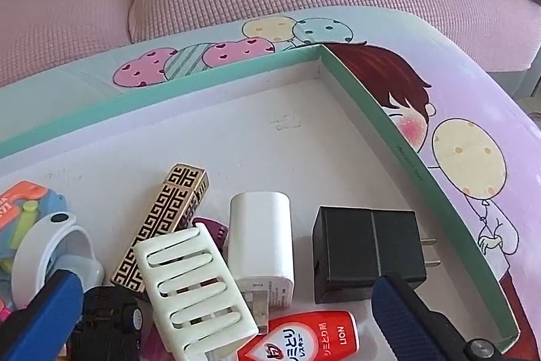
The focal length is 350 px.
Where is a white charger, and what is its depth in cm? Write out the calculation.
Position in the image: (260, 241)
Endpoints: (227, 251), (292, 249)
Apparent size = √((292 - 227)² + (251 - 249)²) = 65 px
Actual size ≈ 2.6 cm
Distance from the camera = focal length · actual size / apparent size = 350 · 2.6 / 65 = 14.0 cm
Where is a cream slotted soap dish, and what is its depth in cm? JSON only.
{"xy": [194, 292], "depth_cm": 11.9}
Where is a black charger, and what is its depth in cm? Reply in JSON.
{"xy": [365, 253], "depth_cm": 14.4}
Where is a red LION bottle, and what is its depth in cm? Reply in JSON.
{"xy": [297, 344], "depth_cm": 13.2}
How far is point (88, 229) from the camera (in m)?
0.20
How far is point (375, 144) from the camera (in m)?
0.21
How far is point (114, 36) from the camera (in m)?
0.42
